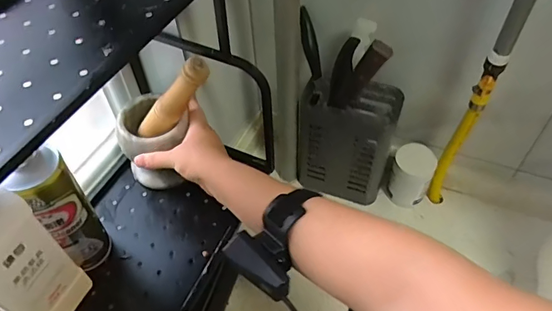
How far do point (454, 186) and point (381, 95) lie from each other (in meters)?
0.243

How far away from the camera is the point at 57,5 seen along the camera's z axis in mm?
405

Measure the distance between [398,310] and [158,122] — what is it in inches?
14.97

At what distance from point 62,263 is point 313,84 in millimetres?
427

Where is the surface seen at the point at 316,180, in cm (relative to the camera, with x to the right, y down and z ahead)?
(7.4, 4.5, 77.7)

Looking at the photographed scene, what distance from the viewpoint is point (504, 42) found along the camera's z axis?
1.692 ft

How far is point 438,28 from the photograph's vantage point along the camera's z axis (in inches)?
22.86

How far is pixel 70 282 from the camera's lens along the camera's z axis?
1.618 ft

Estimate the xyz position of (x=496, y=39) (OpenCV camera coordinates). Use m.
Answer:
(0.268, -0.140, 0.522)

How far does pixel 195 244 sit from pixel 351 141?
0.923 feet

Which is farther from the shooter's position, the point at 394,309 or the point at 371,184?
the point at 371,184

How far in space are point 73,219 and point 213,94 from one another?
0.948 feet

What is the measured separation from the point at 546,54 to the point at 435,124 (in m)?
0.183

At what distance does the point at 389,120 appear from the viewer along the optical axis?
2.077 feet

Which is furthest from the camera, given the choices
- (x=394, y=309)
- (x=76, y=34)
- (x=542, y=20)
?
(x=542, y=20)

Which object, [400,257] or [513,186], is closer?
[400,257]

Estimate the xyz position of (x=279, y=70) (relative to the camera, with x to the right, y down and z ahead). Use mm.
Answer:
(5, -123, 623)

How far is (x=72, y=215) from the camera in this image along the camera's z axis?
474 mm

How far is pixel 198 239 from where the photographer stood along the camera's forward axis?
1.922 ft

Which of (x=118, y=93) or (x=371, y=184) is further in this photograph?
(x=371, y=184)

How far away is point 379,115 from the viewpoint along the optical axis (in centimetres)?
64.9

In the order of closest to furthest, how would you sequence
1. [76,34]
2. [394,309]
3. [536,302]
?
[536,302]
[394,309]
[76,34]

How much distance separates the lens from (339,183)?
2.478 ft
